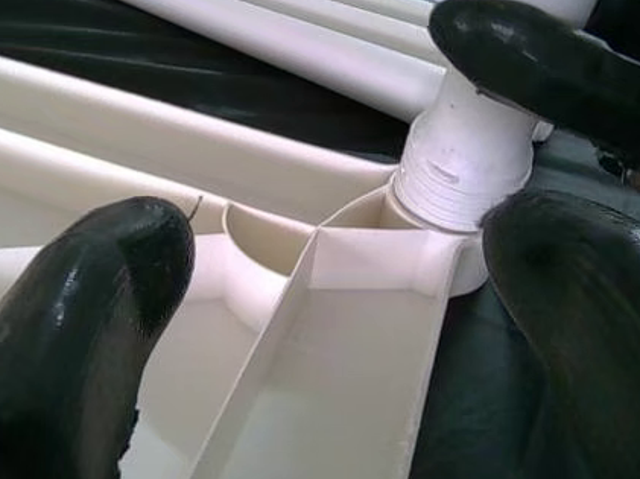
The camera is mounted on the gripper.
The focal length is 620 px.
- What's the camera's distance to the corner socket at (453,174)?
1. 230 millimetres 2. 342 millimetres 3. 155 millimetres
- 1. 230 millimetres
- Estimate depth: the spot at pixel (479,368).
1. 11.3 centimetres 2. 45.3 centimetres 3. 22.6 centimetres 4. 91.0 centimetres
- 3. 22.6 centimetres
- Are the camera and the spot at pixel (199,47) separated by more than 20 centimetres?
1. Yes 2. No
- 1. Yes
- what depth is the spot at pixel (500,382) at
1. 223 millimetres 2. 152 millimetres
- 1. 223 millimetres
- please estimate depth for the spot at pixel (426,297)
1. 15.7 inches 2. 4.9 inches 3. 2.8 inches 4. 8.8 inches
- 4. 8.8 inches
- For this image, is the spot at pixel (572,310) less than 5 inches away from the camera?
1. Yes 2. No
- 1. Yes
